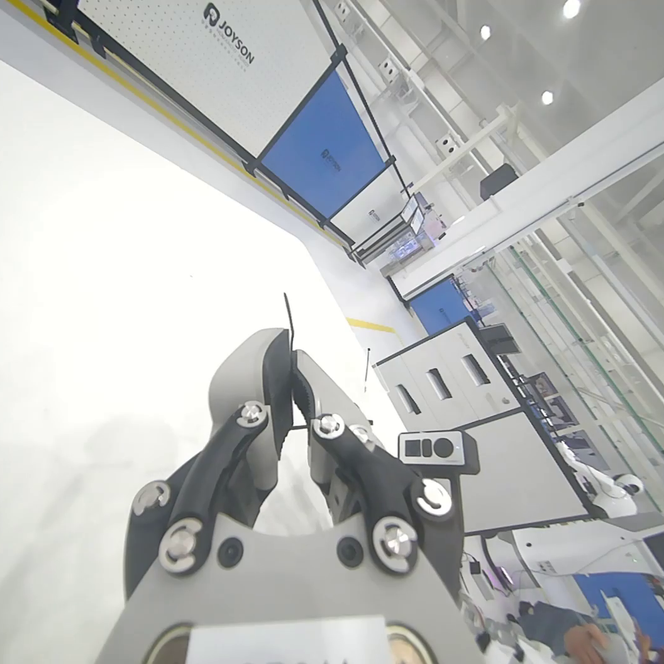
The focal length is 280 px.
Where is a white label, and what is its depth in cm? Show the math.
Location: (332, 639)
Opposite edges: (190, 640), (387, 640)
Size in the image = 387 - 190 = 197 px
True size ≈ 3.4 cm
Distance = focal length × true size / size in the image = 280 × 3.4 / 197 = 4.8 cm
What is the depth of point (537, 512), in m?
0.850
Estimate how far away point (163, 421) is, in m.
0.219
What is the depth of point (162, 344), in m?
0.254
